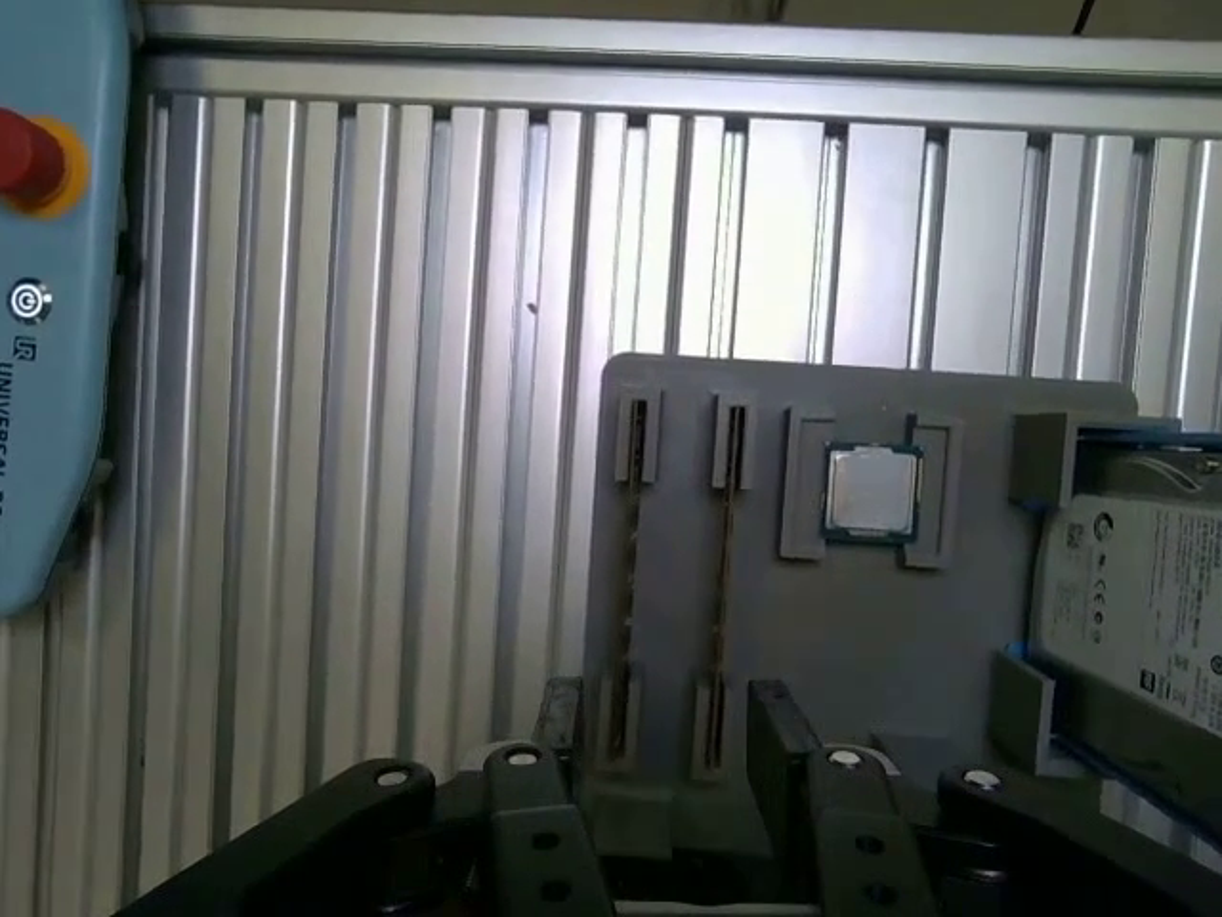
Which would survive longer if the image were gradually cropped from the right: the red button at pixel (31, 153) or the small square chip at pixel (871, 495)?
the red button
If the image is given a quarter turn clockwise, would the red button at pixel (31, 153) end up above or below the small square chip at pixel (871, 495)?
above
